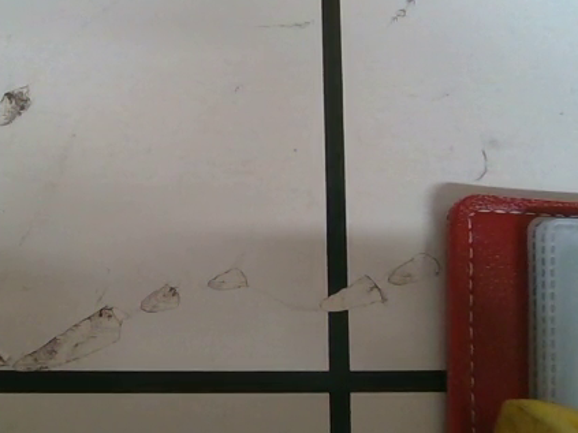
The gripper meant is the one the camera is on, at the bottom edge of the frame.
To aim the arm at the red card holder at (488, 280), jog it 4.8 cm right and 2.0 cm up.
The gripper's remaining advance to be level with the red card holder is 1.6 cm.
